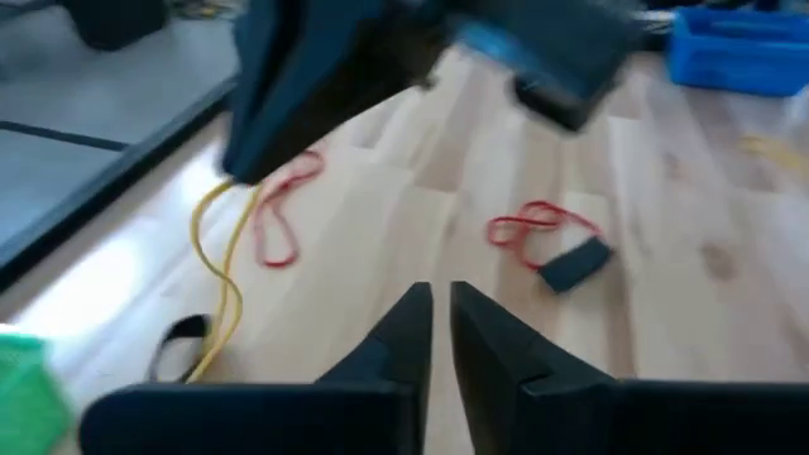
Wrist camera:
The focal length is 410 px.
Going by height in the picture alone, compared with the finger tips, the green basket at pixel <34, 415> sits lower.
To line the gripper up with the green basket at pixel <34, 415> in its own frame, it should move 7.3 in to the left and 3.6 in down.
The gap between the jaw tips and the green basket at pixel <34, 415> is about 8.4 in.
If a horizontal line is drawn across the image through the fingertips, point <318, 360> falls below it.
